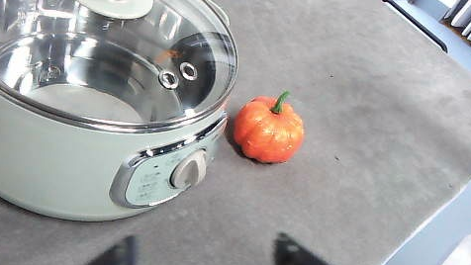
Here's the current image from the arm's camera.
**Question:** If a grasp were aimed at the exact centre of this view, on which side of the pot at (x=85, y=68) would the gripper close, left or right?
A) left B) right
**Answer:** B) right

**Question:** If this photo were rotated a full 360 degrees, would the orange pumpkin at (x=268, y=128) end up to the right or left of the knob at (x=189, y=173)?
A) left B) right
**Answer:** B) right

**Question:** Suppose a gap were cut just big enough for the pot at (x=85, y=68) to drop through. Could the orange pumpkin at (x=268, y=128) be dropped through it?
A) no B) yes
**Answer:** B) yes

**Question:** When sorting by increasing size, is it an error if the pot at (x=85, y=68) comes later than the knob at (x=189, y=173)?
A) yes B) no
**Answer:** B) no

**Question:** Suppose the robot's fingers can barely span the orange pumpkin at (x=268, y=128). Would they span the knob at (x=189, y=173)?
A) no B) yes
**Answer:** B) yes

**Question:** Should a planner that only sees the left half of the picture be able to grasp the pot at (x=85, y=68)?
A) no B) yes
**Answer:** B) yes

